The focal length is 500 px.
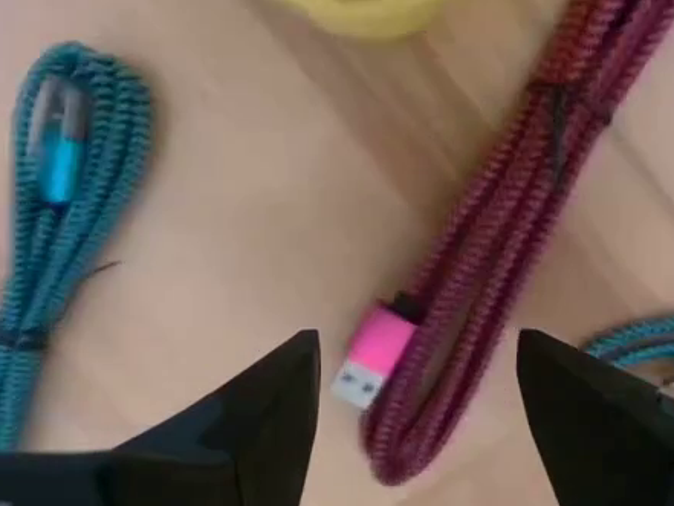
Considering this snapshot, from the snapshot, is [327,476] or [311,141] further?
[327,476]

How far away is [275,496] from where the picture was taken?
0.07m

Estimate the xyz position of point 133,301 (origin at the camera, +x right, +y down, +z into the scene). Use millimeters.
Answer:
(-58, 14, 147)

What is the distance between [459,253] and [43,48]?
0.388 feet

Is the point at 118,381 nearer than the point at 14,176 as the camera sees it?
No

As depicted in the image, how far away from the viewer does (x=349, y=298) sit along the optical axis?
137 millimetres

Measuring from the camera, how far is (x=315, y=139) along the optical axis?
0.421ft

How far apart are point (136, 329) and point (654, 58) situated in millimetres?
154

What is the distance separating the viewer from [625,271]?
12.4 centimetres

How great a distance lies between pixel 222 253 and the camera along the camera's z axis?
13.9cm

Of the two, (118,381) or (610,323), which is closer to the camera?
(610,323)

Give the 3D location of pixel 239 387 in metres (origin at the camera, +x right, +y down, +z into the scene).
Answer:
(-0.015, 0.020, 0.077)

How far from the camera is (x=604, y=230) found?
0.12 m

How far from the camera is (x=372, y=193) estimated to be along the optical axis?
0.424ft

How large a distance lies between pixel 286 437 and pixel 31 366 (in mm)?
108

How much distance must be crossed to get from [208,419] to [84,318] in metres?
0.10

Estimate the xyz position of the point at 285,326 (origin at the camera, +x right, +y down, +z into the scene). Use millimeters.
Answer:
(-14, 21, 142)

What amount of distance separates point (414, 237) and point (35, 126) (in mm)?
99

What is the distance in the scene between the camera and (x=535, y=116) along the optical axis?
112 mm

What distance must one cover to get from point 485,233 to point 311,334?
4.8cm

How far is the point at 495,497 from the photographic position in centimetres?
14.4
